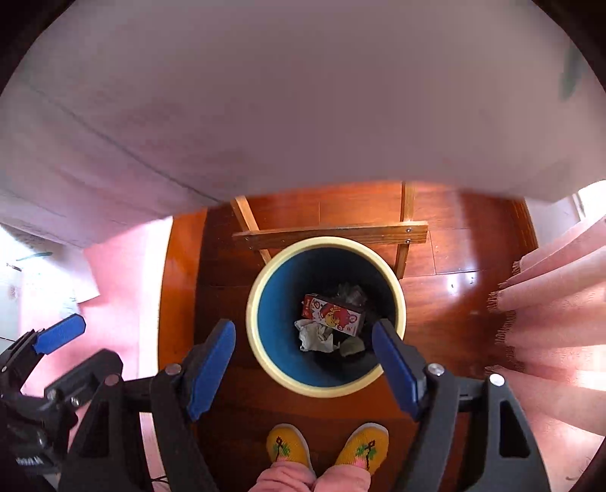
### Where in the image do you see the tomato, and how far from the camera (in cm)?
I don't see the tomato anywhere in the frame.

